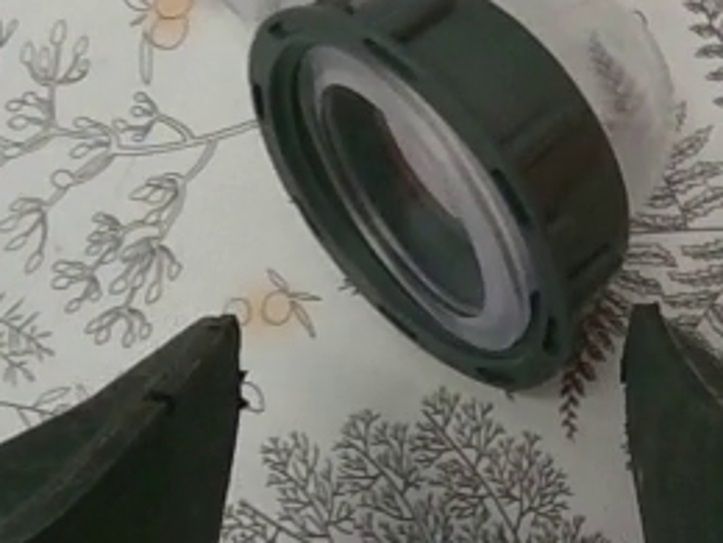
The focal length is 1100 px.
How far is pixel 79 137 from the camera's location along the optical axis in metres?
0.251

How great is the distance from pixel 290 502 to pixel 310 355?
27 mm

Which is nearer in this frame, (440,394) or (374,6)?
(374,6)

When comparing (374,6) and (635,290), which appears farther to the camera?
(635,290)

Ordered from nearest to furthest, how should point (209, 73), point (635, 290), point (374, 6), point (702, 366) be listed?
1. point (702, 366)
2. point (374, 6)
3. point (635, 290)
4. point (209, 73)

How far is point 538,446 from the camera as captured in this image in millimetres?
188

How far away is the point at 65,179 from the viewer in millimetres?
250

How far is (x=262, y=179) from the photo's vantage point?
22.6 cm

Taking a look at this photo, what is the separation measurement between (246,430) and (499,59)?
97 mm

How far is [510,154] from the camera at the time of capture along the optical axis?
14.2 cm

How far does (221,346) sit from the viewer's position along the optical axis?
138mm

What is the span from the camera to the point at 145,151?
0.242m

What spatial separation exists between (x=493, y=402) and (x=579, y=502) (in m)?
0.023

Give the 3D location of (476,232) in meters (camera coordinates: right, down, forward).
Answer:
(0.017, -0.006, 0.155)

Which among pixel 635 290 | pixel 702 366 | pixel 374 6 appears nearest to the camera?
pixel 702 366

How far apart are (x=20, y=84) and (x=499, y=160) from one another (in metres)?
0.160

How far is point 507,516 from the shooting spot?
187mm

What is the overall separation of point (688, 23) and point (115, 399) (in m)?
0.129

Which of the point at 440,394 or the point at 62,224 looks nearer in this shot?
the point at 440,394

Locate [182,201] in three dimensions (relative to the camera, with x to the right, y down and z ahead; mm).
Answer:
(-37, -15, 234)

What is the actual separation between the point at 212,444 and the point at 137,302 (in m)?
0.102

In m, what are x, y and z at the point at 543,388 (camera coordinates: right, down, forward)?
(0.032, 0.020, 0.189)

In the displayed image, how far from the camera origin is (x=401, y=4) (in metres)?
0.153
